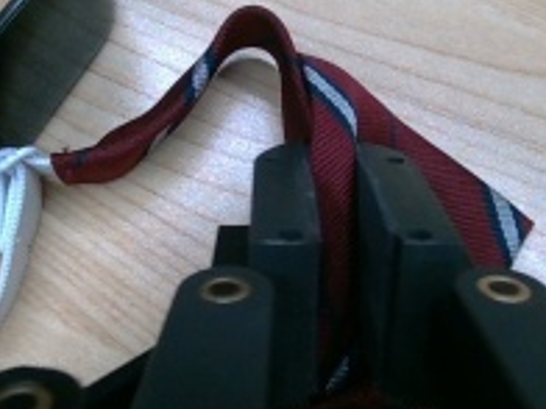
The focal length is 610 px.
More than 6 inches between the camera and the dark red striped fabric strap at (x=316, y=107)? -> Nope.
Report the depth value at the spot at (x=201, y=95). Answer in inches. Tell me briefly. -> It's about 4.7 inches away.
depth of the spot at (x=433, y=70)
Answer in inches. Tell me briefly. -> The camera is 4.9 inches from the spot at (x=433, y=70).
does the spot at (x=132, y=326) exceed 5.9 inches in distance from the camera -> Nope.
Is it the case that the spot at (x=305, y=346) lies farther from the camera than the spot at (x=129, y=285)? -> Nope.
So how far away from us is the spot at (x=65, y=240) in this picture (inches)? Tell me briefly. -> Roughly 4.4 inches.
